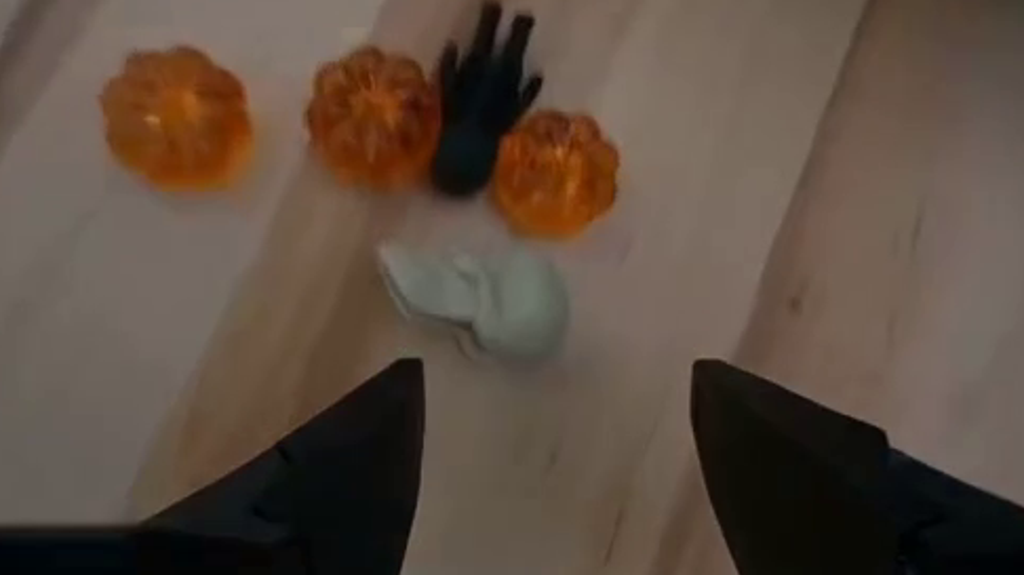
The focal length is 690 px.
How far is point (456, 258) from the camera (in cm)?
13.0
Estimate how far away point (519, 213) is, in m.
0.128
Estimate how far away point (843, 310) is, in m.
0.147
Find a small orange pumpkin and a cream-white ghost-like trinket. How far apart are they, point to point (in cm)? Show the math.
Small orange pumpkin: pixel (557, 167), depth: about 12.6 cm
Cream-white ghost-like trinket: pixel (496, 295), depth: about 13.1 cm
Offset across the image: about 2.6 cm
Depth offset = 13.1 - 12.6 = 0.5 cm
Total distance = sqrt(offset across the image^2 + depth offset^2) = sqrt(2.6^2 + 0.5^2) = 2.6 cm
